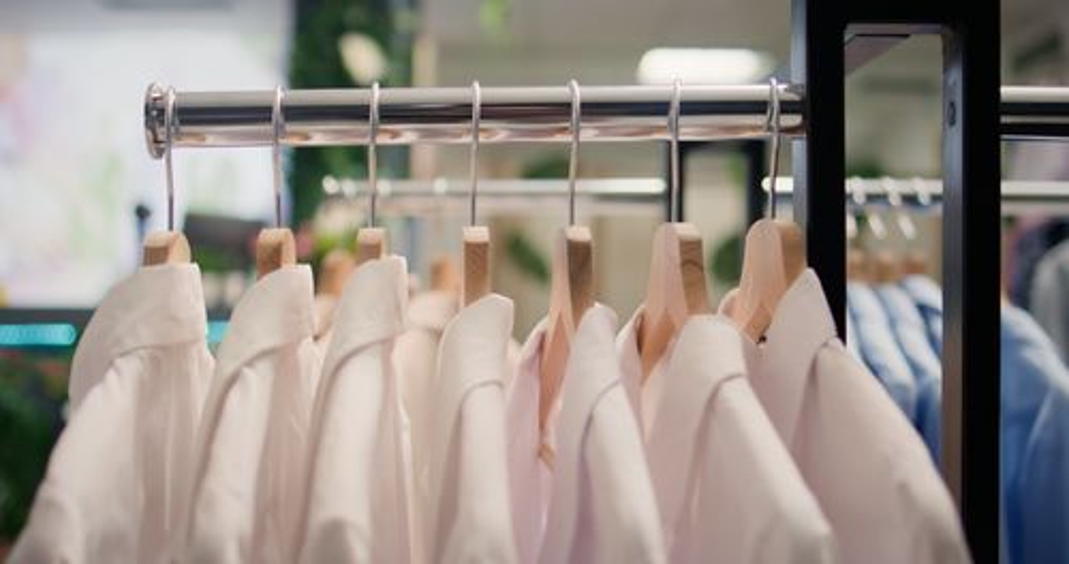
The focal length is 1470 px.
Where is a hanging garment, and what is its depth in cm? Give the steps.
Pixel: (916, 362)
Edge pixels: (894, 285), (937, 460)
Size in the image = √((937 − 894)² + (460 − 285)²) = 180 px
Real size ≈ 15.4 cm
Depth = focal length × real size ÷ size in the image = 1470 × 15.4 ÷ 180 = 125.8 cm
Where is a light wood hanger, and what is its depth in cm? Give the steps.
Pixel: (565, 287)
Edge pixels: (548, 462), (578, 86)
Size in the image = √((578 − 548)² + (462 − 86)²) = 377 px
Real size ≈ 24.4 cm
Depth = focal length × real size ÷ size in the image = 1470 × 24.4 ÷ 377 = 95.1 cm
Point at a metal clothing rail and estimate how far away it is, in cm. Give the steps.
Pixel: (454, 118)
Edge pixels: (146, 118), (800, 112)
Size in the image = √((800 − 146)² + (118 − 112)²) = 654 px
Real size ≈ 41.5 cm
Depth = focal length × real size ÷ size in the image = 1470 × 41.5 ÷ 654 = 93.3 cm
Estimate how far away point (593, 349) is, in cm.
87.6
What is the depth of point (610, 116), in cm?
93.7
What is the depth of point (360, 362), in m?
0.885
